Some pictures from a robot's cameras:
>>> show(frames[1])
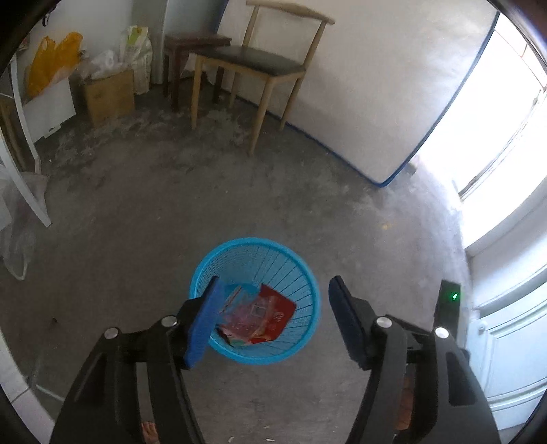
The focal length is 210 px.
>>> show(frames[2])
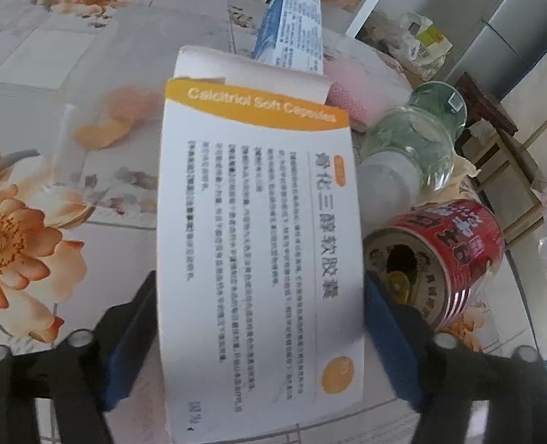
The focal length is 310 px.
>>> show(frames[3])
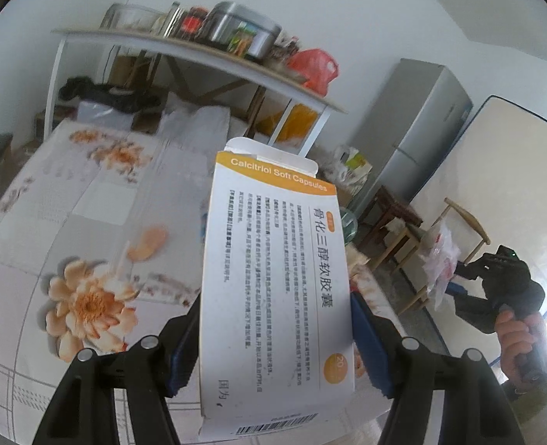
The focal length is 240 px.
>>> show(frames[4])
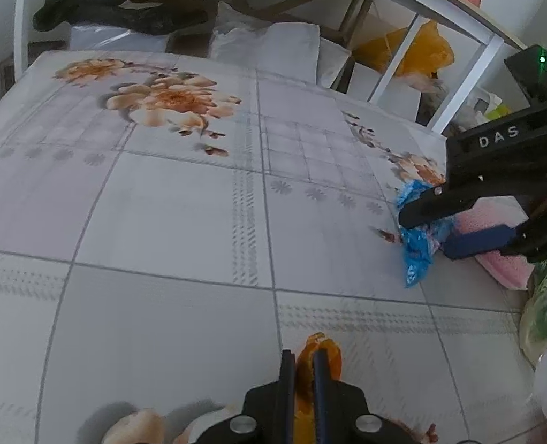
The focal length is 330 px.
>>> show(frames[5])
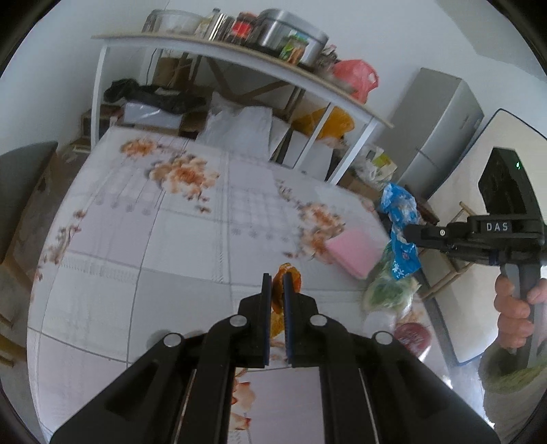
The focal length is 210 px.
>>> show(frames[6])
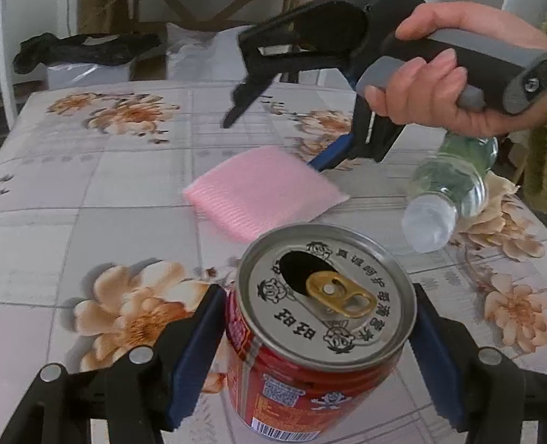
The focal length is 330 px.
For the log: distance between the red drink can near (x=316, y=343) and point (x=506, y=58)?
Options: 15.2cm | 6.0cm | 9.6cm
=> 15.2cm
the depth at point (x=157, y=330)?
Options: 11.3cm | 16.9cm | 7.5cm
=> 16.9cm
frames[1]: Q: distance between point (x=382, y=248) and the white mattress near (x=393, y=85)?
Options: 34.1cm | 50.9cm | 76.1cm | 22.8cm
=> 76.1cm
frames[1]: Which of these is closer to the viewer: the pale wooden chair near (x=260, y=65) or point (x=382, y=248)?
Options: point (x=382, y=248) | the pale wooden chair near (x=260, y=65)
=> the pale wooden chair near (x=260, y=65)
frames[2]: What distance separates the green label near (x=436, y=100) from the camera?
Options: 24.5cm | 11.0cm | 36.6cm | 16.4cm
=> 24.5cm
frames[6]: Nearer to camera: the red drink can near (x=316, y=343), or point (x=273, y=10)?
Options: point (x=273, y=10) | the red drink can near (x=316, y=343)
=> the red drink can near (x=316, y=343)
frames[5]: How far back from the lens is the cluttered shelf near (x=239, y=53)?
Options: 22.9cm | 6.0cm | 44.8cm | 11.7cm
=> 44.8cm
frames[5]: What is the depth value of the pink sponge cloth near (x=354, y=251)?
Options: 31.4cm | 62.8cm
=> 31.4cm
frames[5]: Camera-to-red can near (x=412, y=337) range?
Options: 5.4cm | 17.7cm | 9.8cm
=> 17.7cm
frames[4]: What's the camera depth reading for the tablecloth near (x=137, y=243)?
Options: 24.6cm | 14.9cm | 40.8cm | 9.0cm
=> 14.9cm
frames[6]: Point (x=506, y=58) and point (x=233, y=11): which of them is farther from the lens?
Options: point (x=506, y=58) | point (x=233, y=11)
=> point (x=233, y=11)
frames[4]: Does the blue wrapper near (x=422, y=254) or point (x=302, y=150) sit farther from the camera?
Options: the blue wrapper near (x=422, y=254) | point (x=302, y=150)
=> point (x=302, y=150)
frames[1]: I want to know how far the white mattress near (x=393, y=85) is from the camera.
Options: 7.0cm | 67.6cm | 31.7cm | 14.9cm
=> 67.6cm
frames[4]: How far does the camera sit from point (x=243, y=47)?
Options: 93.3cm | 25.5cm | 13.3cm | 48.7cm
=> 93.3cm
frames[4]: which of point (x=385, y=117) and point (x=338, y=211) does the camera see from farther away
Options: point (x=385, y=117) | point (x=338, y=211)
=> point (x=385, y=117)
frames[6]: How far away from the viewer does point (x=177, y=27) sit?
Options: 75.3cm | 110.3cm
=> 110.3cm
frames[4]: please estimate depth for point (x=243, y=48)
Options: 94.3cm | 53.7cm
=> 94.3cm
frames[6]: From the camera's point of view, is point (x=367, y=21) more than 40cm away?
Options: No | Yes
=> No
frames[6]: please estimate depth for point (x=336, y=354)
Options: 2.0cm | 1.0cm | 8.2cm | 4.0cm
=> 8.2cm
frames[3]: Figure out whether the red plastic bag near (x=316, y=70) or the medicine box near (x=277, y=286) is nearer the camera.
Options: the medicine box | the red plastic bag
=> the medicine box
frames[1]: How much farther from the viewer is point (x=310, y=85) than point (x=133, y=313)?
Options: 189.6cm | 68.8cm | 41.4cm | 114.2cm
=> 41.4cm
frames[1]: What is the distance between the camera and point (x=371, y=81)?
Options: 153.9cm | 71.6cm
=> 71.6cm
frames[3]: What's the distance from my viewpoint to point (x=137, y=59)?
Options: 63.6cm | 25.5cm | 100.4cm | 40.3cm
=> 100.4cm
